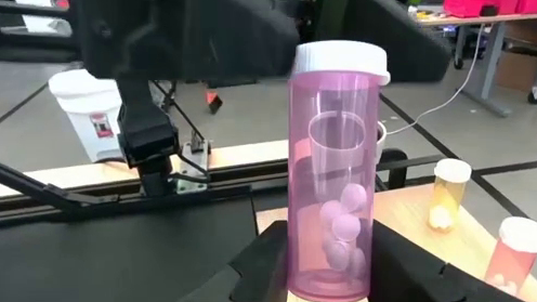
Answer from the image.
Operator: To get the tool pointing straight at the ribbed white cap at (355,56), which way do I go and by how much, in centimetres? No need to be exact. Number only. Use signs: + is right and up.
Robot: 1, 5
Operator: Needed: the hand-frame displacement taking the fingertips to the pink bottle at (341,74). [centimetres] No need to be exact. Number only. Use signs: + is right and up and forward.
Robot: 0, 5, -1
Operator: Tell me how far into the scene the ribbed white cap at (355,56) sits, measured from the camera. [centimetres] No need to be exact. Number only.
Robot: 8
